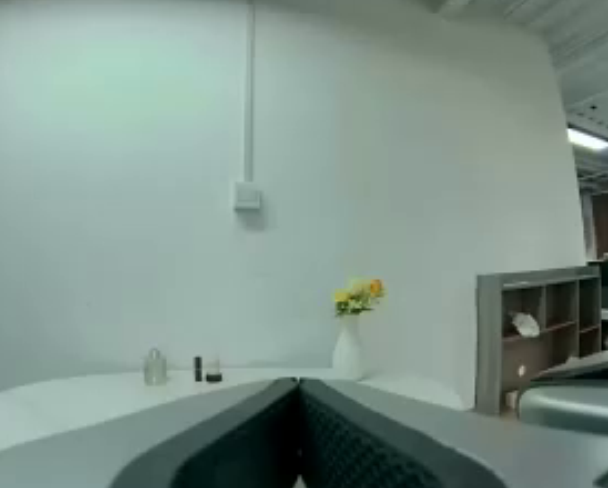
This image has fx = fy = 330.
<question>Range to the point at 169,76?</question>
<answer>about 109.4 cm</answer>
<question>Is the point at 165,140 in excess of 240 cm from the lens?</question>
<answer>nope</answer>
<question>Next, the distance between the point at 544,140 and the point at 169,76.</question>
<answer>about 201.0 cm</answer>
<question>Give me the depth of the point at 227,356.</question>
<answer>about 110.7 cm</answer>
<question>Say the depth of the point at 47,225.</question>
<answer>about 95.7 cm</answer>
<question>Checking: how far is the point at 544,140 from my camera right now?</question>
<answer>about 167.5 cm</answer>
